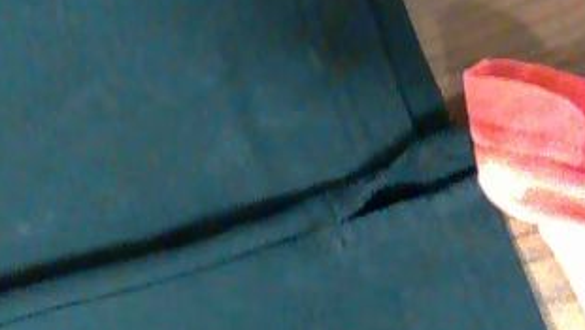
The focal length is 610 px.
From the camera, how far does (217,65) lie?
199 mm

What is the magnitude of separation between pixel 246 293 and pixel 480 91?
3.85 inches

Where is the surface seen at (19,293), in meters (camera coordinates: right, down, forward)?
(-0.098, 0.046, 0.212)

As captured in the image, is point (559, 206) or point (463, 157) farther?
point (463, 157)

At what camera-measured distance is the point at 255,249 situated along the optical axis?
203 millimetres

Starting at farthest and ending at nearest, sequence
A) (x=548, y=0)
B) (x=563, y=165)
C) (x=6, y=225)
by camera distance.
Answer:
(x=6, y=225), (x=548, y=0), (x=563, y=165)

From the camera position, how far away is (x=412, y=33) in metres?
0.19

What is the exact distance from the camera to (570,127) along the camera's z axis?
6.36 inches

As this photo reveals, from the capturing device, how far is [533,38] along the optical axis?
7.47 inches

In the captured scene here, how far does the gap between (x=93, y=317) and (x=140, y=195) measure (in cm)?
4.8

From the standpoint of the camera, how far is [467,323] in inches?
7.81

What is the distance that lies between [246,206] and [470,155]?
0.07 meters

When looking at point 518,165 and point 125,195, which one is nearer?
point 518,165

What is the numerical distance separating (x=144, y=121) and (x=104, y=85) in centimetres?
1.8

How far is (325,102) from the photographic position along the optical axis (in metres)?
0.20

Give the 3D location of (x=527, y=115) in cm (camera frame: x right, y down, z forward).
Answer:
(6.0, -1.2, 16.2)

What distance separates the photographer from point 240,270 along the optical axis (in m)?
0.20

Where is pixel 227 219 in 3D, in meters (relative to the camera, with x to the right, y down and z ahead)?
(-0.022, 0.018, 0.203)

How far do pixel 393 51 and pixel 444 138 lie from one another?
31 millimetres

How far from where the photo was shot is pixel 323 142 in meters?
0.20

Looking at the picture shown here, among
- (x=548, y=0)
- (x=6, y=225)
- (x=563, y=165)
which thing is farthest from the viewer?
(x=6, y=225)

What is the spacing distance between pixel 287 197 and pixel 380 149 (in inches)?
1.31

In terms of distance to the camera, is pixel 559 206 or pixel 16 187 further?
pixel 16 187
